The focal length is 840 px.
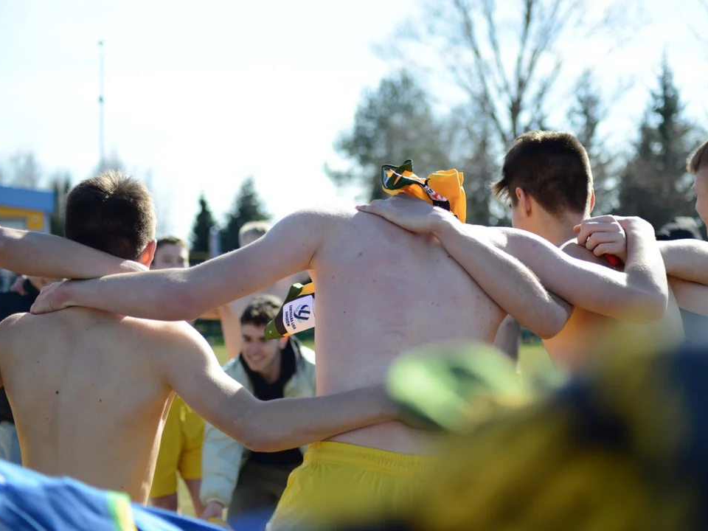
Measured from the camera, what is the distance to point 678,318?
3.31 metres

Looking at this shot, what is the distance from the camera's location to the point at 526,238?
2.83 meters

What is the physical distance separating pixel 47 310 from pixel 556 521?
2318 mm

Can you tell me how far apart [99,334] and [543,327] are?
147 cm

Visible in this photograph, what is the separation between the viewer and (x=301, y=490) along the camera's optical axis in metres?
2.52

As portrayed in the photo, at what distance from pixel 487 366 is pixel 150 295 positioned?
64.1 inches

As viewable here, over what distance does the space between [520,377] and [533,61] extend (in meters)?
29.8

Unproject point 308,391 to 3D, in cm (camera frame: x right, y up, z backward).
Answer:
(-31, -87, -576)

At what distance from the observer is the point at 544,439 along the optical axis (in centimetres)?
79

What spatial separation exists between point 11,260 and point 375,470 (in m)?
1.41

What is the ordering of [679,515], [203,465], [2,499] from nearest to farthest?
[679,515]
[2,499]
[203,465]

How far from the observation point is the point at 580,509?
2.57ft

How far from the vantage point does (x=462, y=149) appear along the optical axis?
1569 inches

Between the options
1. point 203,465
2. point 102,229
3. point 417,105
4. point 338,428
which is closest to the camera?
point 338,428

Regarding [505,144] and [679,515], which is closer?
[679,515]

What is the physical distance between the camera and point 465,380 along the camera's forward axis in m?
1.04

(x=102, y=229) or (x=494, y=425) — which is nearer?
(x=494, y=425)

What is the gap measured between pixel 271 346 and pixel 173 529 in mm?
4062

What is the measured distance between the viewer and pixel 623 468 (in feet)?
2.51

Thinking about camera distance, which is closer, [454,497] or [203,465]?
[454,497]

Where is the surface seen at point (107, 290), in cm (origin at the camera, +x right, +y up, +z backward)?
(-76, -8, -260)

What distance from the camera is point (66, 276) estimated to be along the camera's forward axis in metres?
2.73

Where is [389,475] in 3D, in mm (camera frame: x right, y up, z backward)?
(102, -610, -2438)
